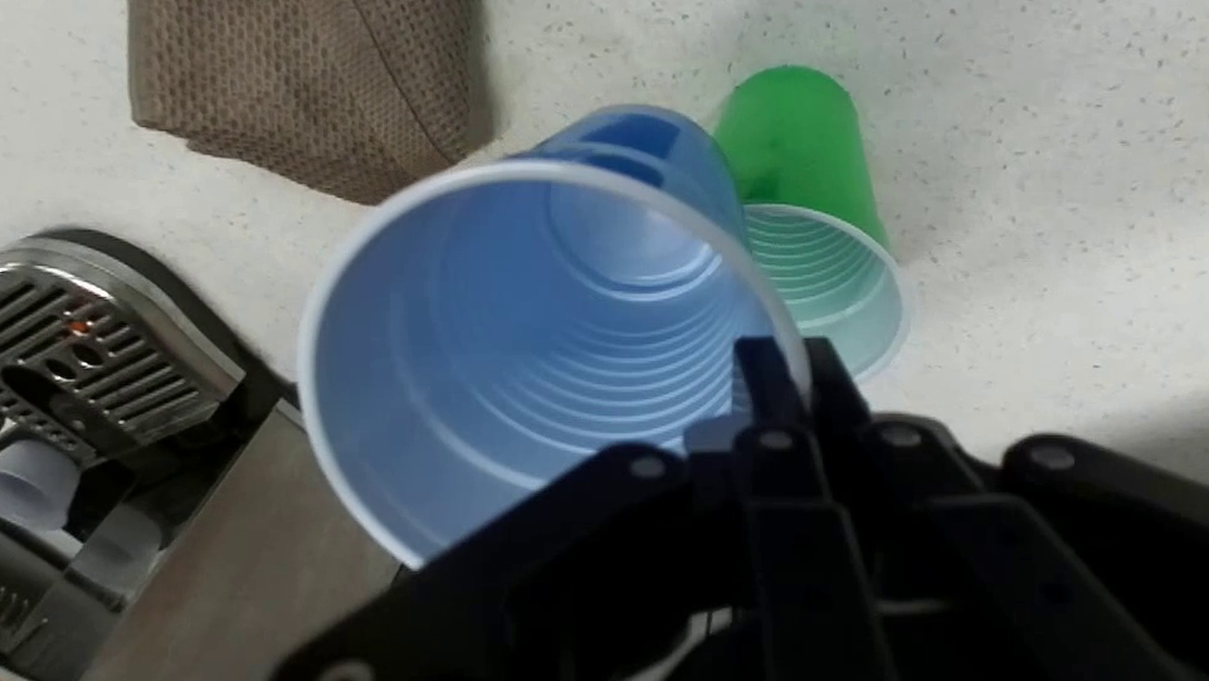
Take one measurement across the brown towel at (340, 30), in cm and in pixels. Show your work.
Actual size ≈ 13.2 cm
Edge pixels: (130, 30), (474, 30)
Size in the image = 474 - 130 = 344 px
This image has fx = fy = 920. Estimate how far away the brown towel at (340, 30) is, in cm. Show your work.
Depth = focal length * actual size / size in the image = 920 * 13.2 / 344 = 35.3 cm
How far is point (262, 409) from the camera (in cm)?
58.7
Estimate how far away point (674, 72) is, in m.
0.394
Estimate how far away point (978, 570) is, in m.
0.094
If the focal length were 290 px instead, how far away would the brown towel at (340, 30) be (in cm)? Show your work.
Depth = focal length * actual size / size in the image = 290 * 13.2 / 344 = 11.1 cm
